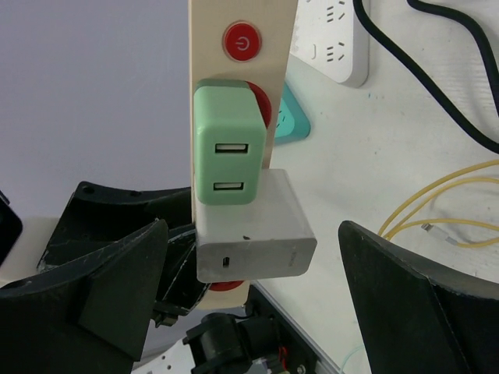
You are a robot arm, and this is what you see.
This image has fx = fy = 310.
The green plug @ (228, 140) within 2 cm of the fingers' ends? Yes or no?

No.

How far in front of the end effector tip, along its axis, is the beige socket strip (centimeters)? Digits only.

4.8

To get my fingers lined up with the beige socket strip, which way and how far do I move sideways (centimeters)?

1.9 left

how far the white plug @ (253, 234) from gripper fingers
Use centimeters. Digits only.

1.5

